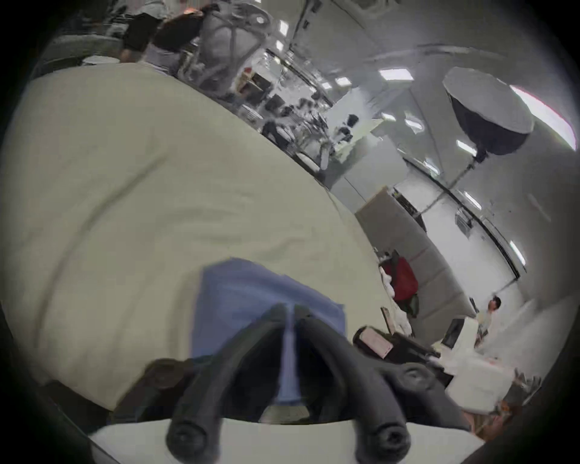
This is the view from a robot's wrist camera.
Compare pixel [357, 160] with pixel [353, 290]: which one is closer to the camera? pixel [353, 290]
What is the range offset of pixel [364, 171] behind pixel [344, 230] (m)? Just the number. 2.17
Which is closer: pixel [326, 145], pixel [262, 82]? pixel [326, 145]
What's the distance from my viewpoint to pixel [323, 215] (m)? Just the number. 0.71
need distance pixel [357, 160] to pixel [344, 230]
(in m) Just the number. 2.74
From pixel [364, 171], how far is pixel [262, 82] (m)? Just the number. 5.47
